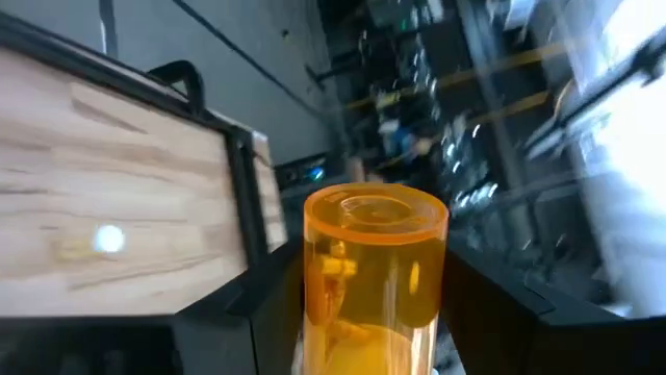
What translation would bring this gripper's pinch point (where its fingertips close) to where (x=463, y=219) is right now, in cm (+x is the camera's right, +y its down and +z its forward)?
(157.9, 33.6, 409.4)

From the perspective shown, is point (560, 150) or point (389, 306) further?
point (560, 150)

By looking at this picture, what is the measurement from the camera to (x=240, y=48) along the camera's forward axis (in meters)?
2.88

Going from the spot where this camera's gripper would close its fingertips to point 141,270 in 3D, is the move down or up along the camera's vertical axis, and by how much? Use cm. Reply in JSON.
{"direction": "down", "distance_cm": 8.2}

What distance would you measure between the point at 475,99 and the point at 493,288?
190.96 inches

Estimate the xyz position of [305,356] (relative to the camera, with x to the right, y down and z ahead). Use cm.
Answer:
(-0.9, 4.7, 9.5)

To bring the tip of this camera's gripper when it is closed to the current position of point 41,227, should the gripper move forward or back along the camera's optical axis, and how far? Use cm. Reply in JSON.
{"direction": "forward", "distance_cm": 21.9}

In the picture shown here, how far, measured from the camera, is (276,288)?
0.07 metres

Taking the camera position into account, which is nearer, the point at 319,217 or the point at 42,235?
the point at 319,217

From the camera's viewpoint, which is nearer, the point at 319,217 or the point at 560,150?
the point at 319,217

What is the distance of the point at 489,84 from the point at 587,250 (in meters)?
2.33

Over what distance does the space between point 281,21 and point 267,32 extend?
630mm

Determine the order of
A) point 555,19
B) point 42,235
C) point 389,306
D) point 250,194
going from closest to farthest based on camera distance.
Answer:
point 389,306 → point 42,235 → point 250,194 → point 555,19

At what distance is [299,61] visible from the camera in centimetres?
439.9

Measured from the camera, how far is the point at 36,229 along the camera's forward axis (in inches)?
12.77

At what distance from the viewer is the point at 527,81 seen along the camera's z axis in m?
4.26

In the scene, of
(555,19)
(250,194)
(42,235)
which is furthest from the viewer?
(555,19)

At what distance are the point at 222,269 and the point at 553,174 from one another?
14.537 ft

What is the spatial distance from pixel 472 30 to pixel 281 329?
210.69 inches

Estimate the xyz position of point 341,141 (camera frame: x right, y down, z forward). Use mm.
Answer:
(78, -706, 4811)

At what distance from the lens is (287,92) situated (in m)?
3.72

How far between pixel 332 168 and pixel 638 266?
3.43 meters

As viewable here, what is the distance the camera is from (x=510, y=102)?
427.9 centimetres

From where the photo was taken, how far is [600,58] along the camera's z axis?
3313 millimetres

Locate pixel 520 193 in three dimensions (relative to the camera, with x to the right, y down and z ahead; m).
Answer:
(2.248, 0.030, 4.086)

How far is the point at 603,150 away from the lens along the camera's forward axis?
11.293ft

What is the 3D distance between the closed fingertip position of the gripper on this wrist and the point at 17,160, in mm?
386
